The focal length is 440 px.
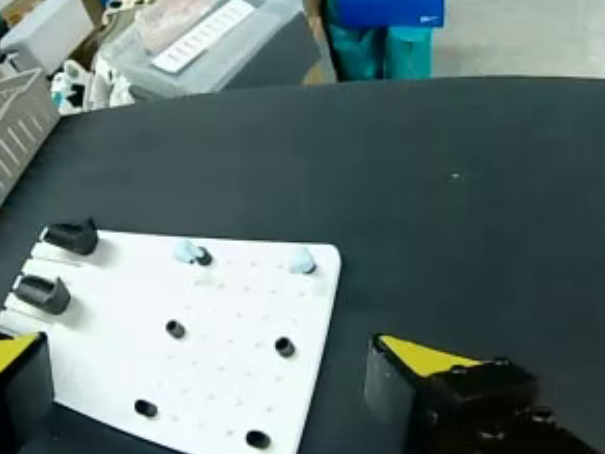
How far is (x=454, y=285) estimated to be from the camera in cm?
27.5

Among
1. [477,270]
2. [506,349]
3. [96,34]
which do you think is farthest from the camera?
[96,34]

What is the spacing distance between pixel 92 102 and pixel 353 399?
93.4 centimetres

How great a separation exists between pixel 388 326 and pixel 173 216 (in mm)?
208

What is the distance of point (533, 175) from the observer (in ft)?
0.997

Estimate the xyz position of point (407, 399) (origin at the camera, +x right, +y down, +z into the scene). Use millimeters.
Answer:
(24, 37, 89)

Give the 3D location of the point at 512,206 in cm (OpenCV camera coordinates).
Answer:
(15.6, -1.1, 29.5)

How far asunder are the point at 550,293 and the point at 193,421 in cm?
24.0

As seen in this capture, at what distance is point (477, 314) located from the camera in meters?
0.259

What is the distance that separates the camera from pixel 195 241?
1.107 feet

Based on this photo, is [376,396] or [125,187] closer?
[376,396]

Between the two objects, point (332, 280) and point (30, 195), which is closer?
point (332, 280)

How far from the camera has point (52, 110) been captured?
52.1cm

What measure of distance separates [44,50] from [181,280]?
170.1cm

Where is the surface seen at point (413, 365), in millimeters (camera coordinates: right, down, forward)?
(26, 31, 93)

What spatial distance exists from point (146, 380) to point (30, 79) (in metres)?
0.438

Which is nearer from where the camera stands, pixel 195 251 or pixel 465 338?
pixel 465 338

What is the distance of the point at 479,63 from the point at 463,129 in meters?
1.382

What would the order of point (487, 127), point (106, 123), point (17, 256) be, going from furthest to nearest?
point (106, 123) → point (17, 256) → point (487, 127)

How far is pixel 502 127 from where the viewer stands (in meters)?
0.337

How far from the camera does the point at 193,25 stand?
0.806 m

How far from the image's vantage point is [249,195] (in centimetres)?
36.1

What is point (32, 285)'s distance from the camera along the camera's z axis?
310mm
